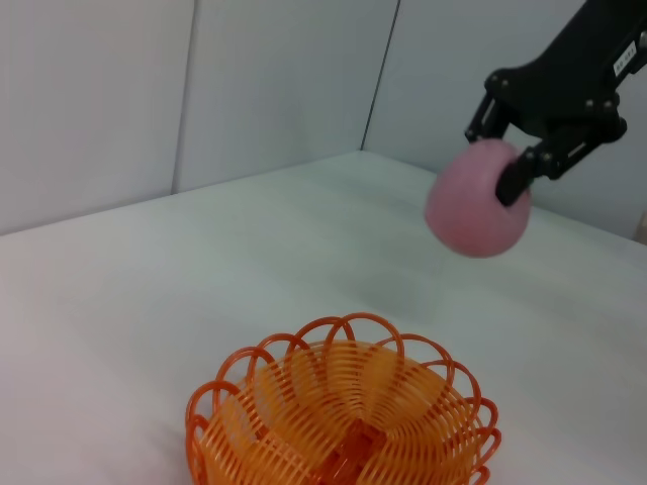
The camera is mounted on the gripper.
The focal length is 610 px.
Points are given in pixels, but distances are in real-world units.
how far away is point (153, 26) from point (421, 173) Roughly 446 mm in a straight line.
Which is at a greater distance from the camera, point (128, 315) or point (495, 448)? Point (128, 315) is further away.
How far off is point (604, 367) from whoever took this picture? About 442 mm from the camera.
